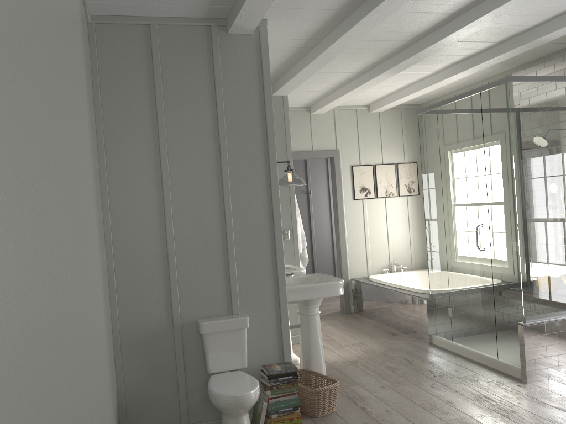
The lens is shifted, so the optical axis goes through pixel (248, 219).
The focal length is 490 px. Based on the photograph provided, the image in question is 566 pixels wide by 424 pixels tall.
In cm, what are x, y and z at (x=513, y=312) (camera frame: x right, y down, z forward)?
(210, 74, 388)

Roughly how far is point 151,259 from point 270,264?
805mm

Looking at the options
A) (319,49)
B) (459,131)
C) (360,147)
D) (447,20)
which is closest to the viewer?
(447,20)

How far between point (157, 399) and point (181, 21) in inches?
97.8

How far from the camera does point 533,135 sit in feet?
12.5

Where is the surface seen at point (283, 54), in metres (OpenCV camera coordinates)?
(0.30, -1.40, 4.16)

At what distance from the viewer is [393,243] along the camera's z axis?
6717mm

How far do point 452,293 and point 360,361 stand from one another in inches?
42.7

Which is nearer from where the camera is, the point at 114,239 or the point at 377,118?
the point at 114,239

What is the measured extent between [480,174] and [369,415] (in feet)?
7.20

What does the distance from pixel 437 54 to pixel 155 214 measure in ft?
10.0

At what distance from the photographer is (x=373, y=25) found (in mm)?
3357

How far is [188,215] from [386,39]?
7.25ft

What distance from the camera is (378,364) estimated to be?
4435 mm

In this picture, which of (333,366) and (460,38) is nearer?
(460,38)

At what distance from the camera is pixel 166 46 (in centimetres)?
320

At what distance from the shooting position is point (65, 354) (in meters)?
0.96

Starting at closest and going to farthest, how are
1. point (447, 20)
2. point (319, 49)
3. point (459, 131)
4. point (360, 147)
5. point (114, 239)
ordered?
point (114, 239) < point (447, 20) < point (319, 49) < point (459, 131) < point (360, 147)

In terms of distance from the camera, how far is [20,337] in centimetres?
60

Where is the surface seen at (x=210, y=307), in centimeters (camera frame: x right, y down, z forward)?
(-25, 59, 327)

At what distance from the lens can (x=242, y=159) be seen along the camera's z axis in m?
3.33

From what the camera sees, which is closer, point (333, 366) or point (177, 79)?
point (177, 79)

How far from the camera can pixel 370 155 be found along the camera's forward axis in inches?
261
